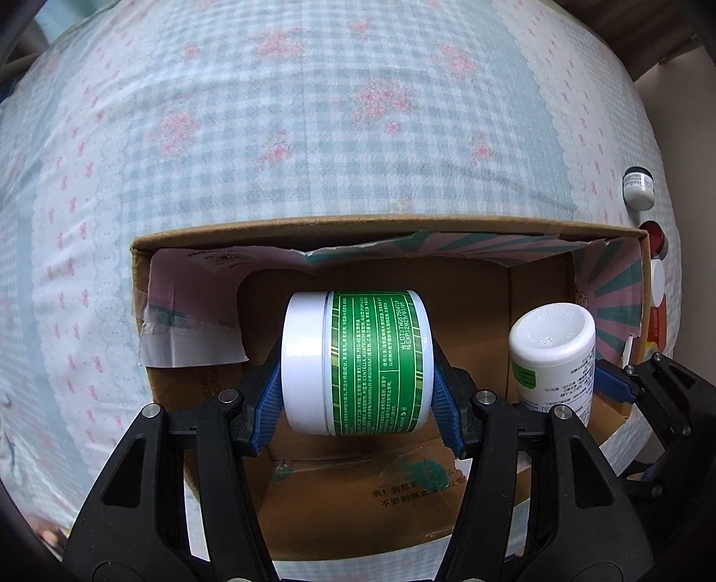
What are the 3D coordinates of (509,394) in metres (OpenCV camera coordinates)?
(0.135, 0.107, 0.203)

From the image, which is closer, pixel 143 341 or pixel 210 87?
pixel 143 341

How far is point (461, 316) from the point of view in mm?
197

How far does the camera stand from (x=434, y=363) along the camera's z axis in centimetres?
9.9

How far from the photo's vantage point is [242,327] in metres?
0.17

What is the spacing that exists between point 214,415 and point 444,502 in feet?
0.49

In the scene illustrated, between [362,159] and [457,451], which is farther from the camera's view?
[362,159]

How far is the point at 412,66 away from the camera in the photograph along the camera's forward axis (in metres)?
0.19

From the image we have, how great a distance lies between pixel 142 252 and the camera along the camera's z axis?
0.08m

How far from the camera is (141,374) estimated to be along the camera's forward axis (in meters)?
0.16

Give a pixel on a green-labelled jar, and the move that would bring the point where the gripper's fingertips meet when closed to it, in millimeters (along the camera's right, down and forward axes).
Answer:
[358,363], offset (0, -4, -39)

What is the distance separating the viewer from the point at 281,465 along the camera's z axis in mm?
169

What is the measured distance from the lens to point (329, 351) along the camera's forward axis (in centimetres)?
9.3

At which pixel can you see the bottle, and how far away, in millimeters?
(555,358), 94 millimeters

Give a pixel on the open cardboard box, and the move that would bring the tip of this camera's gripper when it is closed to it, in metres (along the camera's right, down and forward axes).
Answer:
(358, 226), offset (0.000, -0.051, -0.039)

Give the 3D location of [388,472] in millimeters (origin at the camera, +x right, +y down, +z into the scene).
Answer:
(21, 139, 157)

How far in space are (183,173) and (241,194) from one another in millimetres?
55

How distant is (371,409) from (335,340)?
0.095 feet

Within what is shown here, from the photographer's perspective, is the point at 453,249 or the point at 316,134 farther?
the point at 316,134

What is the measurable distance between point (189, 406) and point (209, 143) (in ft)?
0.59
